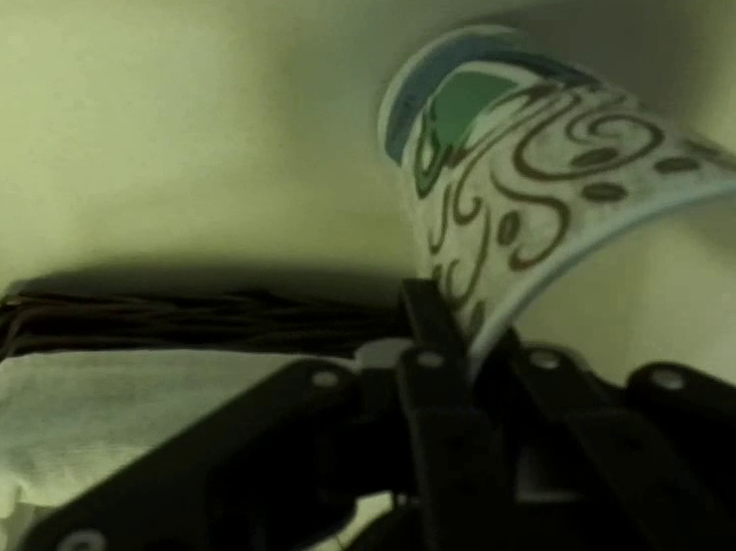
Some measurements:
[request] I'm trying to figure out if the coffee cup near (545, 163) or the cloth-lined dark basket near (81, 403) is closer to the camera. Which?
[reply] The coffee cup, I think.
